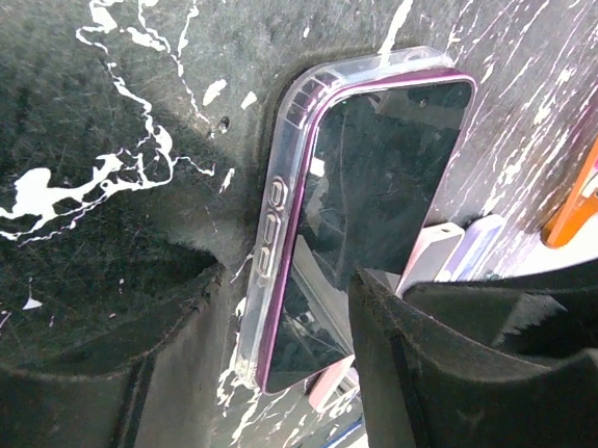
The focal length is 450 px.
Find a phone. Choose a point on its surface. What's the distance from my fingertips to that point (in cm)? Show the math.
Where the fingertips would meet: pixel (286, 270), depth ≈ 14.9 cm
Phone: pixel (370, 112), depth ≈ 12.6 cm
Forward = object depth − fingertip depth = 12.6 − 14.9 = -2.3 cm
Right of the fingertips ≈ 2.4 cm
Down from the fingertips ≈ -4.7 cm
Straight-line distance = √(forward² + right² + down²) = √((-2.3)² + 2.4² + (-4.7)²) = 5.8 cm
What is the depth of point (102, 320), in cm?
12.4
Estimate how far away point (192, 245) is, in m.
0.13
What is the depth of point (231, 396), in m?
0.22
